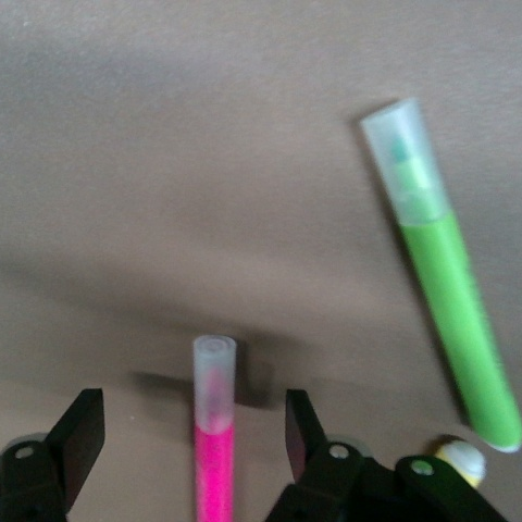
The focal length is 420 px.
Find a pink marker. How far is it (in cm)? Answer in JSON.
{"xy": [213, 350], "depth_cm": 15.7}
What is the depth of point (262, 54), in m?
0.12
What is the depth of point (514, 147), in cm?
12.6
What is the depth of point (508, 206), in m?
0.13
